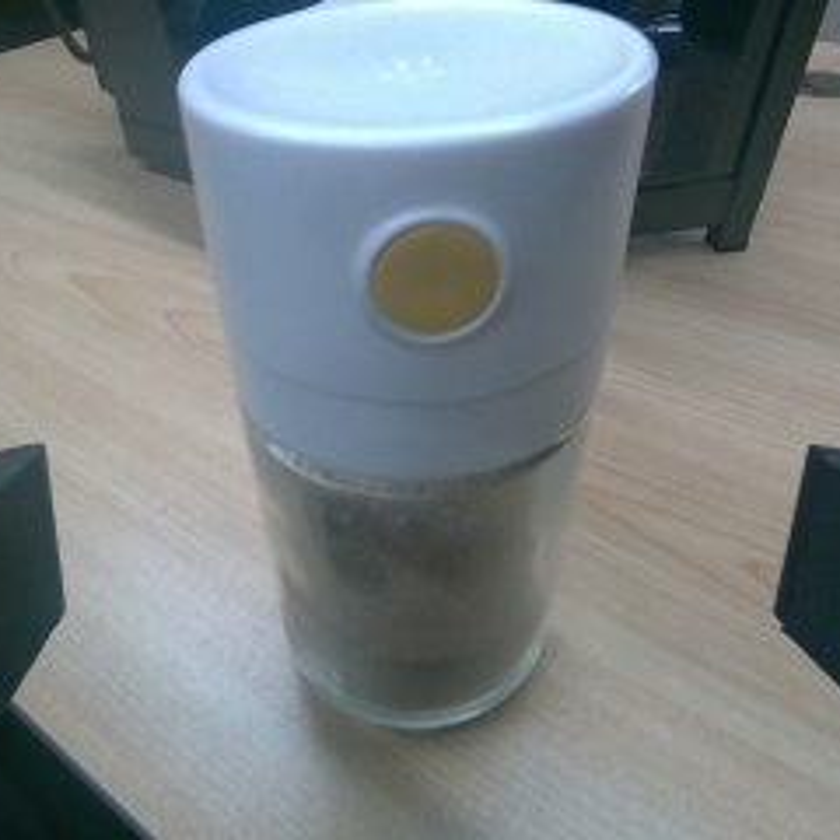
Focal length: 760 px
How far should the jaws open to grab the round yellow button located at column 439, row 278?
0.014 m

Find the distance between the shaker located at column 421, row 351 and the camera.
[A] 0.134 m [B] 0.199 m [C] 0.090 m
[C] 0.090 m

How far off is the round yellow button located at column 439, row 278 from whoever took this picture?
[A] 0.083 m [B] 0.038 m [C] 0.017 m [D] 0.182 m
[A] 0.083 m

